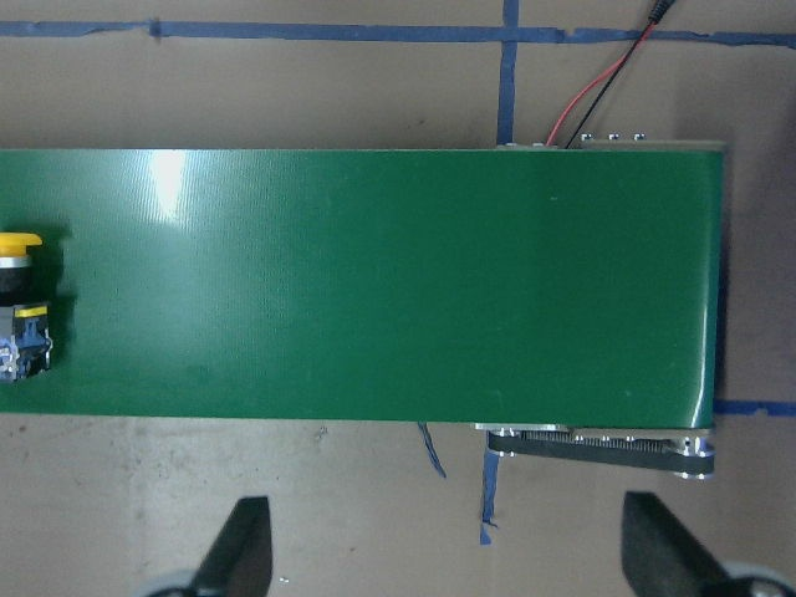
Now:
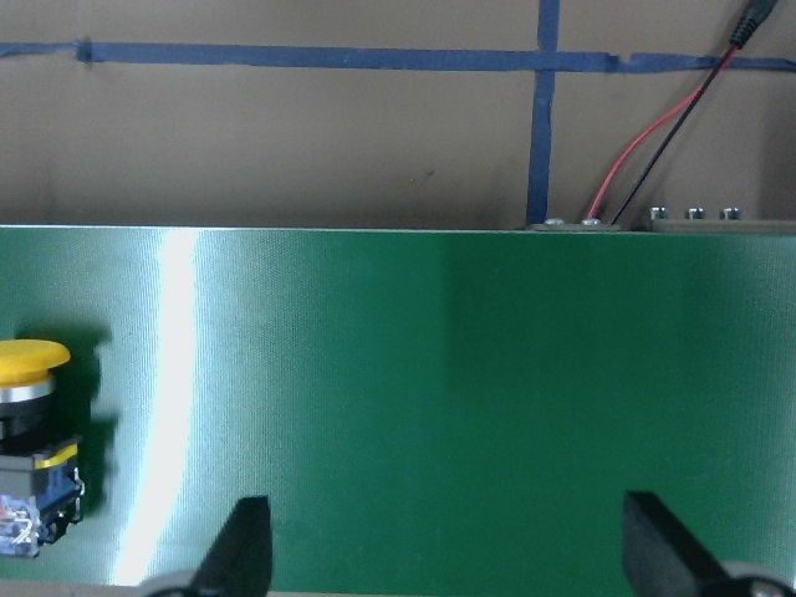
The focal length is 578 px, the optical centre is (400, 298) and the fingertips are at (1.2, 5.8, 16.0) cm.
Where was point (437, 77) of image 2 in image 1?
[426, 47]
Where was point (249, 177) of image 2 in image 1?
[278, 123]
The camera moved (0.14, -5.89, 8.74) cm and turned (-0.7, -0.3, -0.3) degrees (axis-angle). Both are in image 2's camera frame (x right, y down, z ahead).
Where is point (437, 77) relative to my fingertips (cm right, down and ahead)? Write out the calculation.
Same point in image 1: (426, 47)
Lens distortion: small
With the camera's turn undone = (426, 47) rotated by (0.7, 0.3, 0.3) degrees = (431, 39)
Disparity in y = 39 − 77 = -38 px
Pixels from centre = 39 − 298 = -259 px
Depth = (focal length × move down − pixels from centre × move ahead) / disparity = (578 × (-5.89) − (-259) × 8.74) / (-38) = (-3404.42 − (-2263.66)) / (-38) = -1140.76 / (-38) = 30.0 cm
Right of the camera = (x − centre x) × depth / focal length = (437 − 400) × 30.0 / 578 = 1.9 cm
Down from the camera = (y − centre y) × depth / focal length = (77 − 298) × 30.0 / 578 = -11.5 cm
Offset = (right, down, depth) − fingertips = (1.9, -11.5, 30.0) − (1.2, 5.8, 16.0) = (0.7, -17.3, 14.0) cm
Between the fingers? no
